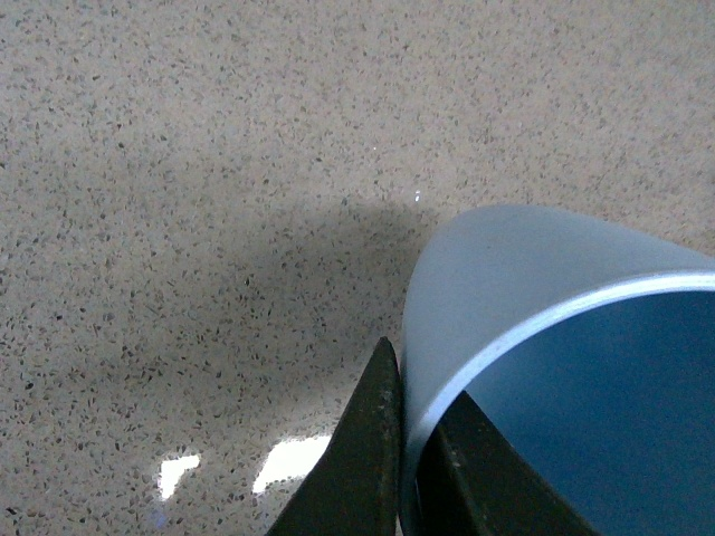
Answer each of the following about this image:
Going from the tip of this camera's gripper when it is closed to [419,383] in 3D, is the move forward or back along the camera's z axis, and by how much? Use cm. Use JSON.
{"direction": "back", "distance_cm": 2.6}

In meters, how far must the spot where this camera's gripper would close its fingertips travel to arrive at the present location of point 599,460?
0.071

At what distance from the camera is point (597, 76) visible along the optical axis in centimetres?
29.1

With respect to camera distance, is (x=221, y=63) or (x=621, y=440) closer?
(x=621, y=440)

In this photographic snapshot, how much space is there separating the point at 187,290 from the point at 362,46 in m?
0.162

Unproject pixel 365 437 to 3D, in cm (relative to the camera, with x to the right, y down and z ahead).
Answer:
(0.1, 2.5, 6.9)

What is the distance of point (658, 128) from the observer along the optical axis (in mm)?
298

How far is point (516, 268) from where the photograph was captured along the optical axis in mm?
81

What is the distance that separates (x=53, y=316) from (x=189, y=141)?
0.317ft

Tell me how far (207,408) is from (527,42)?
0.281 meters

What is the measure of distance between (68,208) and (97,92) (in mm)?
57

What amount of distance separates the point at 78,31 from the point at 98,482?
200 millimetres

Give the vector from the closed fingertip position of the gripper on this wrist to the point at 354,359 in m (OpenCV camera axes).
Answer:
(-0.012, 0.022, 0.112)

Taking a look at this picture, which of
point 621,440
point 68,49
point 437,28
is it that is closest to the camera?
point 621,440

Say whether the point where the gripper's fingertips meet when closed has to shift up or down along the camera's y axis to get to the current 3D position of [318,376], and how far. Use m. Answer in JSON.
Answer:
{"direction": "down", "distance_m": 0.029}

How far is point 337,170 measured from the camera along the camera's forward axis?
8.96 inches

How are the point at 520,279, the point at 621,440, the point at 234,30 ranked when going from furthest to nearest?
the point at 234,30 > the point at 621,440 > the point at 520,279

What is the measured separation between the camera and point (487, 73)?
0.266 meters

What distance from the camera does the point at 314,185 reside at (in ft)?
0.730

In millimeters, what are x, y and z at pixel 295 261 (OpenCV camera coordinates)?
(-29, -6, 213)

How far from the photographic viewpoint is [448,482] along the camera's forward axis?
0.065 meters

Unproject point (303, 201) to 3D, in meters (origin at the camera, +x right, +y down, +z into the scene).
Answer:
(-0.027, -0.036, 0.220)

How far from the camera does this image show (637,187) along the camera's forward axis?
0.927ft

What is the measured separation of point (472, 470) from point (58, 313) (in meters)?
0.184

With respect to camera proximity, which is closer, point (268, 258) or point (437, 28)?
point (268, 258)

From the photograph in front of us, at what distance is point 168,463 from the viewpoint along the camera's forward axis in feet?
0.604
